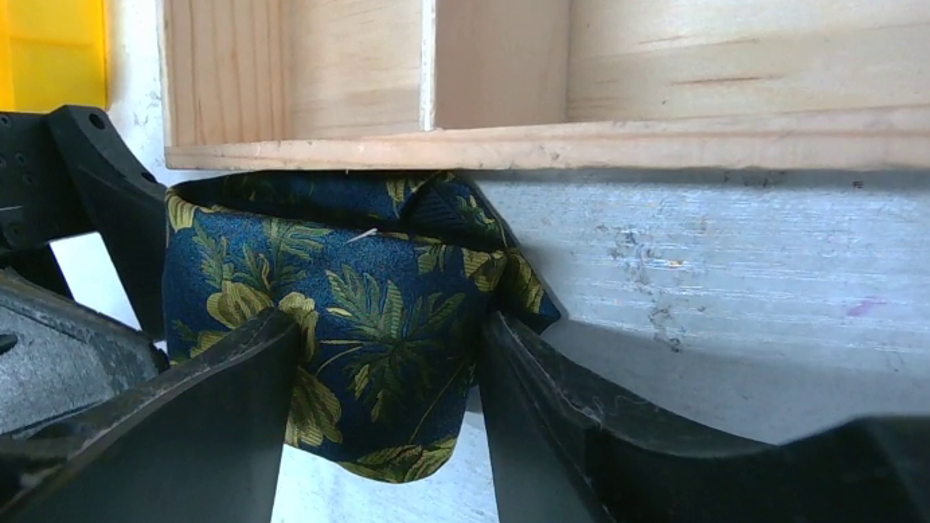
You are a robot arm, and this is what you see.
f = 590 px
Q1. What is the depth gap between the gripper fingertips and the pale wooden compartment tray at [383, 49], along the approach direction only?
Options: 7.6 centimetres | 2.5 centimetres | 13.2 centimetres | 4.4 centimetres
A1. 7.6 centimetres

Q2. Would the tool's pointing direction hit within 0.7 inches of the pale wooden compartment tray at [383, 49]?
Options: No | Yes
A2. No

